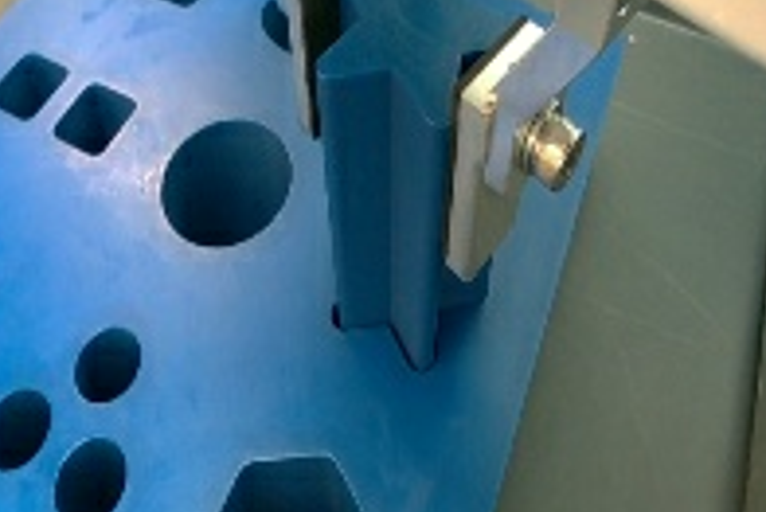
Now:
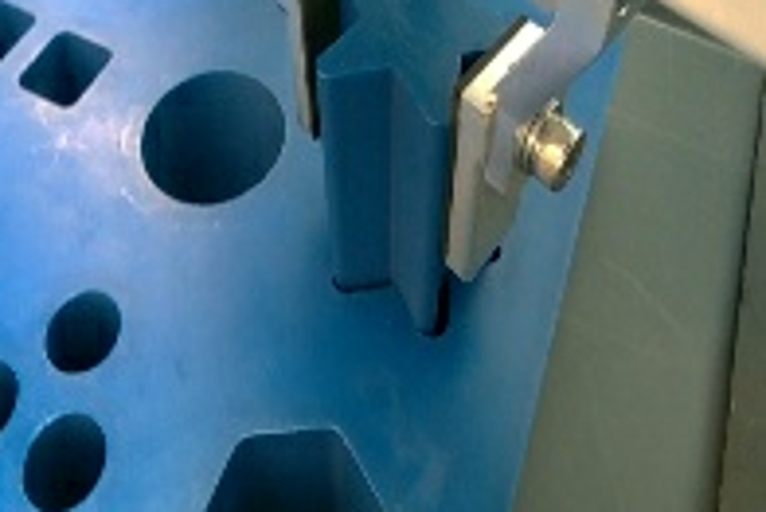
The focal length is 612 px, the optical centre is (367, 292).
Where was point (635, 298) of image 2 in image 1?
[664, 288]
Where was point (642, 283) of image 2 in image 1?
[671, 273]
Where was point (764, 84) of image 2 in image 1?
out of view
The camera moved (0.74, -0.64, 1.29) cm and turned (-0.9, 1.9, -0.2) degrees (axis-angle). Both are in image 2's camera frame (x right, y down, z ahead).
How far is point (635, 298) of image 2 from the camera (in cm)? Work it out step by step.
Same point in image 1: (664, 288)
Lens distortion: small
Corrected for the turn = (664, 288) rotated by (0.9, -1.9, 0.2) degrees = (639, 280)
Shift in y = 280 - 298 = -18 px
Pixels from centre = 280 - 292 = -12 px
Depth = (focal length * move down - pixels from centre * move ahead) / shift = (612 * (-0.64) - (-12) * 1.29) / (-18) = (-391.68 - (-15.48)) / (-18) = -376.2 / (-18) = 20.9 cm
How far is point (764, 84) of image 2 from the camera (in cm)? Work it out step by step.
Same point in image 1: out of view, so can't triangulate
Depth ≈ 26.8 cm
